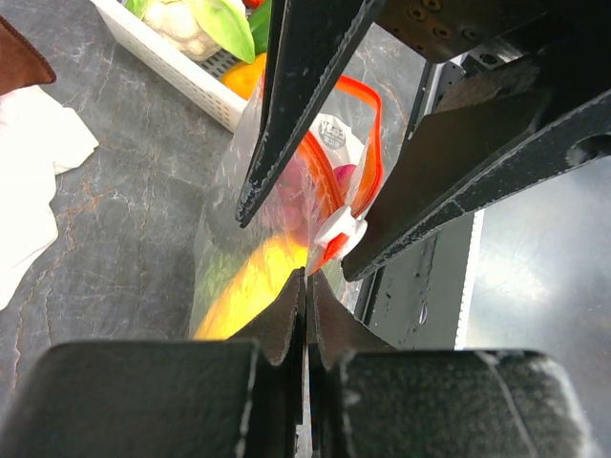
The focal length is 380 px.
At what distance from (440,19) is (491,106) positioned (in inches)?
1.31

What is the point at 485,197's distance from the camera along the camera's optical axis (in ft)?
0.316

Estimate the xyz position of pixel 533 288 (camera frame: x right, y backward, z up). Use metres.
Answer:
(0.312, -0.520, -0.082)

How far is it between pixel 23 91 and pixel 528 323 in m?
0.638

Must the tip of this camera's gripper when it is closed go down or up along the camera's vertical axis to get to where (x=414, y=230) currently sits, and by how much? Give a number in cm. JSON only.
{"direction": "up", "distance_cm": 1.9}

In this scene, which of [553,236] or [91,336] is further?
[553,236]

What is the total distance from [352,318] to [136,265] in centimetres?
32.3

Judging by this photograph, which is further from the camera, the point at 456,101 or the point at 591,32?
the point at 456,101

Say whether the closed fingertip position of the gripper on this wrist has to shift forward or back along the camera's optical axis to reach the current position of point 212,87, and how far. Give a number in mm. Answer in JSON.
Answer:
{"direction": "forward", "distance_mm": 188}

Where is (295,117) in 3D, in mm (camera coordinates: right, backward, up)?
(-4, -91, 27)

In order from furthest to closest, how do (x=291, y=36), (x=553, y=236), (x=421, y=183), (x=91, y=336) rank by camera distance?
1. (x=553, y=236)
2. (x=91, y=336)
3. (x=421, y=183)
4. (x=291, y=36)

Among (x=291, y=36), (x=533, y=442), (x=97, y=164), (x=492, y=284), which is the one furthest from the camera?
(x=492, y=284)

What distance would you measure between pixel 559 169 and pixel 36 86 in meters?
0.452

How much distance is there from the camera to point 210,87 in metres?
0.337

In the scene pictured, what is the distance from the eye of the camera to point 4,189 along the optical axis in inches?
12.76

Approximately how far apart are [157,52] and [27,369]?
0.965 feet

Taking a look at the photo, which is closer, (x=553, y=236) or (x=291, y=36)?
(x=291, y=36)

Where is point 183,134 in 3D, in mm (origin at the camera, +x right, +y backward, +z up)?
(-145, -426, 110)

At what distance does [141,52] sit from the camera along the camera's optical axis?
0.399 meters

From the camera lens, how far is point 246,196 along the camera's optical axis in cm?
11.2

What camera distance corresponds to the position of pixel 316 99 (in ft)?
0.285

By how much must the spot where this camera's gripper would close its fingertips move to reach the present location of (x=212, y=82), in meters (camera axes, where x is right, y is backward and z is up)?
(-0.088, -0.189, 0.153)

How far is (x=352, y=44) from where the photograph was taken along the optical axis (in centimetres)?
7.6

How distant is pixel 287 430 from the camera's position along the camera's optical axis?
2.54 inches

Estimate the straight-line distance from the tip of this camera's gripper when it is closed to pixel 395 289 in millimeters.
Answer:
321

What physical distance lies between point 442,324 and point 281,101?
42.6cm

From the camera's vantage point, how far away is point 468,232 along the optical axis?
20.25 inches
